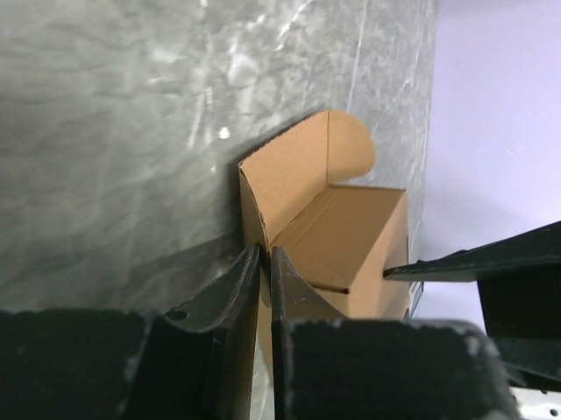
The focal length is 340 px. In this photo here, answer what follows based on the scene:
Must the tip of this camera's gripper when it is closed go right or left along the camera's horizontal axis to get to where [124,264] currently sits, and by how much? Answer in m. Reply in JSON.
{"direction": "left", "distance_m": 0.050}

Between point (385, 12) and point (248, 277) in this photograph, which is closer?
point (248, 277)

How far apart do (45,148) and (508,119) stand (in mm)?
721

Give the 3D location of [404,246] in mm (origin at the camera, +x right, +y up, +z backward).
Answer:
(86, -24, -236)

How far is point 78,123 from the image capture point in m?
0.104

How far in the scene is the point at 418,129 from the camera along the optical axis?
1.820 feet

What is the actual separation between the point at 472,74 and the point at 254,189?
632 millimetres

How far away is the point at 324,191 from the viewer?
242mm

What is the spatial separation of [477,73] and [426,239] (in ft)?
1.103

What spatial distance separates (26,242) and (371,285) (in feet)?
0.491

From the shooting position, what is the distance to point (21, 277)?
0.311 ft

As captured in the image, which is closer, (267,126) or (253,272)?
(253,272)

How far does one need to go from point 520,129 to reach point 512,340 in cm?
58.0

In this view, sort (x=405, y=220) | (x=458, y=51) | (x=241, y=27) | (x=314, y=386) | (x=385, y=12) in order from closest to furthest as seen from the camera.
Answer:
(x=314, y=386) → (x=241, y=27) → (x=405, y=220) → (x=385, y=12) → (x=458, y=51)

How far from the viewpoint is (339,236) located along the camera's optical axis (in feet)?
0.621

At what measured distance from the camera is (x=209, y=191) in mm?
155

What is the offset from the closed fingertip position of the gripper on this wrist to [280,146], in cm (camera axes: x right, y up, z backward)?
(0.6, 5.5, -4.3)

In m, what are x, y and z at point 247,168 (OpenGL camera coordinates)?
(-0.016, 0.022, -0.169)

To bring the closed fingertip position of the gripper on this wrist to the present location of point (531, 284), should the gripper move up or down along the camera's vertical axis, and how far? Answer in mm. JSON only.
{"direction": "down", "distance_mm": 25}

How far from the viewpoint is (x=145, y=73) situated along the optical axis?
0.121 meters

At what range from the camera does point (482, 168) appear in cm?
65.1

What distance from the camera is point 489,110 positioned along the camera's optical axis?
24.63 inches

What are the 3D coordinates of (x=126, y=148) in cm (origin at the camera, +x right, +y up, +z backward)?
(-5.3, 2.2, -11.8)

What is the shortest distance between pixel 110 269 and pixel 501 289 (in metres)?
0.221

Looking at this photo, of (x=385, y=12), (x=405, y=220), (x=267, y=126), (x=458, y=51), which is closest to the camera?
(x=267, y=126)

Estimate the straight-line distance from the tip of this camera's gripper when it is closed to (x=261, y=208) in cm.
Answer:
4.0
